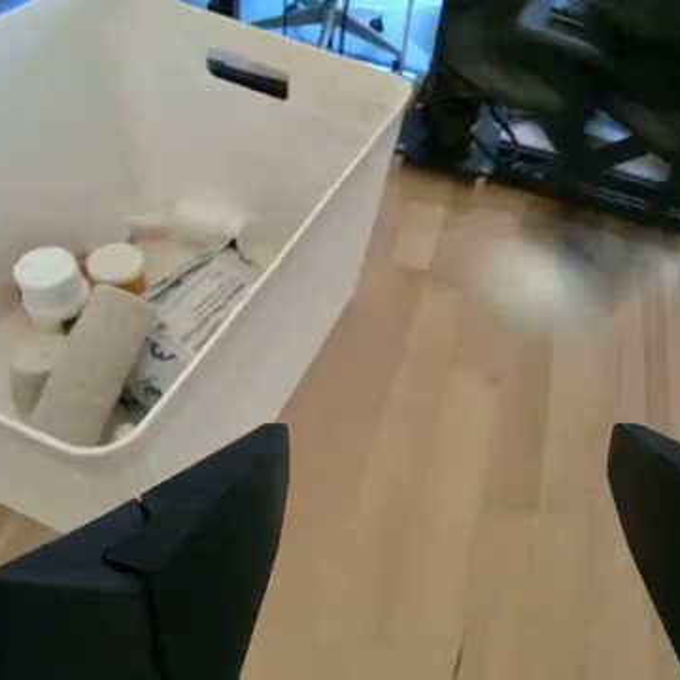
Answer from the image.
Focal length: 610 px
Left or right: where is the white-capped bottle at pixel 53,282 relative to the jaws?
Going by the photo, left.
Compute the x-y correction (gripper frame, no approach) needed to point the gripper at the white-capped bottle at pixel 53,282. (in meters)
It's 0.251 m to the left and 0.054 m down in the gripper's frame.
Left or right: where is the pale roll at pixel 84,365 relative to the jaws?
Going by the photo, left.
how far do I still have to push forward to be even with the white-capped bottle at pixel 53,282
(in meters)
0.341 m ahead.
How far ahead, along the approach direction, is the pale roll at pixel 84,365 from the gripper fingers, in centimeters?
Around 30.6 cm to go.
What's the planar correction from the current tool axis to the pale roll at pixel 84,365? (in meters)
The in-plane displacement from the gripper axis to the pale roll at pixel 84,365 amounts to 0.221 m to the left and 0.106 m down.
